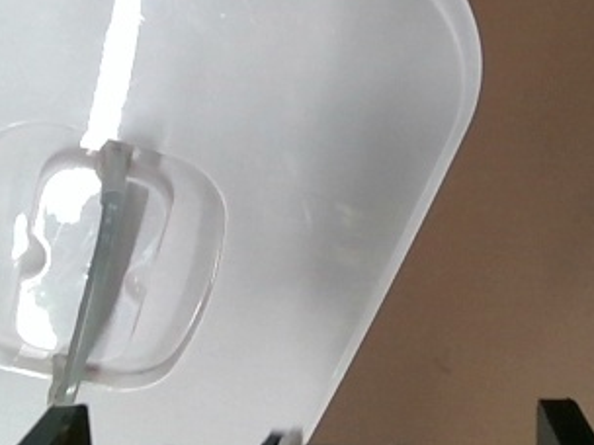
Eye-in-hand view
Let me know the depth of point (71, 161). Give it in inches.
11.0
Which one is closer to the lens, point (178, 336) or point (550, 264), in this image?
point (178, 336)
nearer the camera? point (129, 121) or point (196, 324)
point (129, 121)
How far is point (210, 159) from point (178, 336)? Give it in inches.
3.6
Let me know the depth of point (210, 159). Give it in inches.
10.9
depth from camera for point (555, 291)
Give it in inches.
20.6
